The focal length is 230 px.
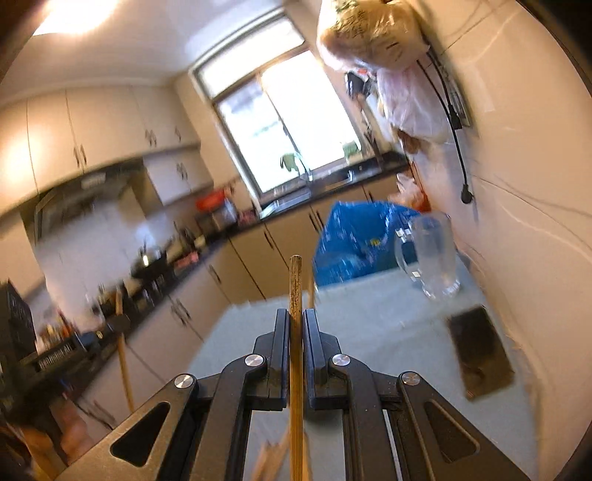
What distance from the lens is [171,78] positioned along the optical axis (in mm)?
1585

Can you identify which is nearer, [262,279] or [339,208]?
[339,208]

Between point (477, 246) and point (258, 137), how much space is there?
2.053m

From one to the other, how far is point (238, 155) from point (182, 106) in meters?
0.886

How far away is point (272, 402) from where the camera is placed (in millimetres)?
65

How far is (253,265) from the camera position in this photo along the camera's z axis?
1.850m

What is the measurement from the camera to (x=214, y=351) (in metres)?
0.552

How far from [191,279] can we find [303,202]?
887 millimetres

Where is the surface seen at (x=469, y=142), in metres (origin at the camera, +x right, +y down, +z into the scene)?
(0.417, -0.266, 0.361)

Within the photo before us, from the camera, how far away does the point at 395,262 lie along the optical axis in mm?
581

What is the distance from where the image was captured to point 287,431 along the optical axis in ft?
0.908

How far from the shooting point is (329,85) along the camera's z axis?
1556 mm

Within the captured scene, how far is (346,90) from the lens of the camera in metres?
1.486

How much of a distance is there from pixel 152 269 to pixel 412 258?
4.745 ft

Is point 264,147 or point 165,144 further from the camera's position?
point 264,147

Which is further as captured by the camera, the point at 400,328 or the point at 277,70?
the point at 277,70

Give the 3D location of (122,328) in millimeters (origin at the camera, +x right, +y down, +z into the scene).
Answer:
(-162, 70, 166)
